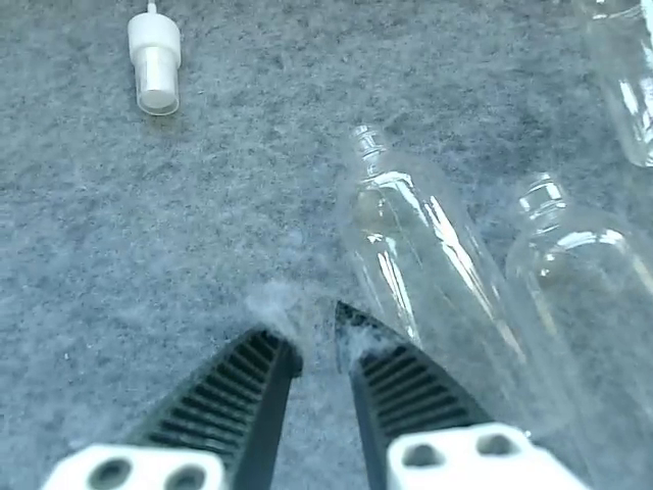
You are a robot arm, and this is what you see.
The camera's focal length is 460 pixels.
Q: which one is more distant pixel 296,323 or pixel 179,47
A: That's pixel 179,47.
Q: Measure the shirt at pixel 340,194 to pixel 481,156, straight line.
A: I can't spot any shirt.
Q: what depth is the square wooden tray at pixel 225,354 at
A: I don't see any square wooden tray in this image.
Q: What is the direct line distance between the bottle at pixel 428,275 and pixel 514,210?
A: Somewhere around 4.3 centimetres.
